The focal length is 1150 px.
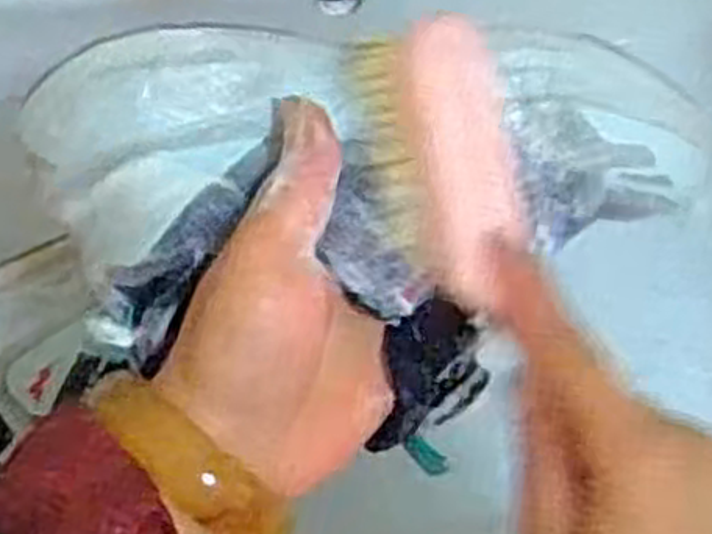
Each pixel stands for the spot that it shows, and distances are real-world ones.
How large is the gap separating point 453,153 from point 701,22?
10.25 inches

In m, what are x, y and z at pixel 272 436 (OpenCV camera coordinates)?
(-0.024, 0.049, 0.342)

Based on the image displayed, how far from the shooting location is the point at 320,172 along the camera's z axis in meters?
0.342

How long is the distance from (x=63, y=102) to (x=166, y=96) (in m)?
0.031

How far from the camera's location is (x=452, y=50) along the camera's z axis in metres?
0.351

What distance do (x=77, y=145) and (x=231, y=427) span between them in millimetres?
99

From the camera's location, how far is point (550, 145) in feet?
1.277

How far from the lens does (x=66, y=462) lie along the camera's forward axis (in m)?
0.332

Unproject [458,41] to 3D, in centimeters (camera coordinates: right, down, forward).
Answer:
(3.2, -7.0, 35.1)

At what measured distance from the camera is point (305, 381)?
1.127ft

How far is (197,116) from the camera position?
36.0 cm

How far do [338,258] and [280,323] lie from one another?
0.031 m

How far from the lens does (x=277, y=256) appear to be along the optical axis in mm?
335

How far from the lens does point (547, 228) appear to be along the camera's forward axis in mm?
405

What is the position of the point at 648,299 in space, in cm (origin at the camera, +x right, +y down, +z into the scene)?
(15.1, 1.7, 58.8)

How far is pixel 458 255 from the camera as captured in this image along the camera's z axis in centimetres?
35.9

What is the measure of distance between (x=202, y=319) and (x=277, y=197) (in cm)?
4.1

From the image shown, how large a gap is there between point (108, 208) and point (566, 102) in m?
0.155
